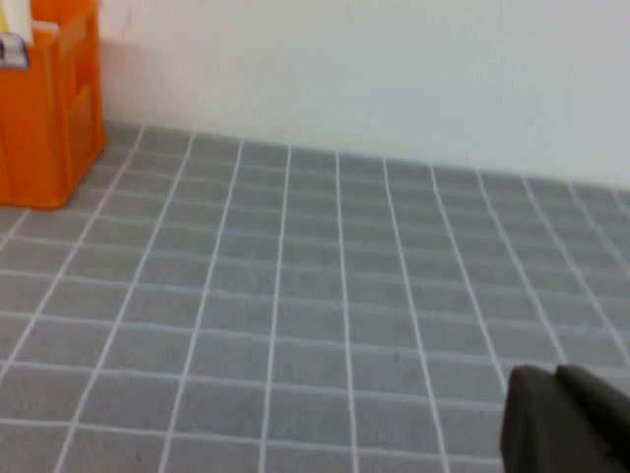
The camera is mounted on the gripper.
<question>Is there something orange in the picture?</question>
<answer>Yes, on the left.</answer>
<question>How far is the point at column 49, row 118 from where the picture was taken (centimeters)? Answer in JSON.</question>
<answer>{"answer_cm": 41.9}</answer>
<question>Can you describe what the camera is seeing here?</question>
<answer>The view shows a mostly empty grey surface marked with a grid of pale lines, with a plain white wall behind it. An orange object with something white and yellow in it stands at the upper left. A blurry dark shape, which may be part of the gripper, pokes in at the lower right corner.</answer>
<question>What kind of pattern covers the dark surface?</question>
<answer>It has a grid of pale lines that divides it into rectangles.</answer>
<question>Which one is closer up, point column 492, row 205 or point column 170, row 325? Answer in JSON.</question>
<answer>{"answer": "point column 170, row 325"}</answer>
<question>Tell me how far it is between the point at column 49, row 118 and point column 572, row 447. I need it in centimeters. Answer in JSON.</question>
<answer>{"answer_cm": 41.7}</answer>
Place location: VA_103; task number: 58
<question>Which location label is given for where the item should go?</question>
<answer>The item should go to VA_103.</answer>
